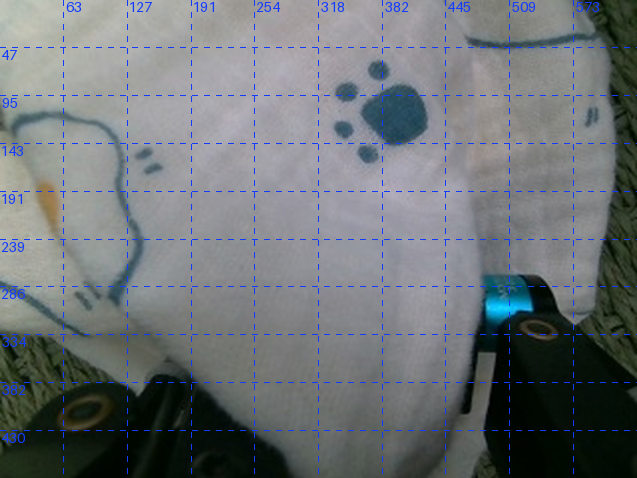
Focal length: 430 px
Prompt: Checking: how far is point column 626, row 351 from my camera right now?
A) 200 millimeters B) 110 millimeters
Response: B

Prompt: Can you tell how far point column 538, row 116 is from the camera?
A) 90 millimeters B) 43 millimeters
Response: A

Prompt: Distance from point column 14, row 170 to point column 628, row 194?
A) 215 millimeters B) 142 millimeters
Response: B

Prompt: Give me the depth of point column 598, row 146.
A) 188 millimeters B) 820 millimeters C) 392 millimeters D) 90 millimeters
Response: D

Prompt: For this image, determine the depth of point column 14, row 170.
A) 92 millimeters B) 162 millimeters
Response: A

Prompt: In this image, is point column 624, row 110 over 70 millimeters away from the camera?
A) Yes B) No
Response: A

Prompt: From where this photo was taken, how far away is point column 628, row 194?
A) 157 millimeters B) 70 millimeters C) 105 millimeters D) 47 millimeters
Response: C

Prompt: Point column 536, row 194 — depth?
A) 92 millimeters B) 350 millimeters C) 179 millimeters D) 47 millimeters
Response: A

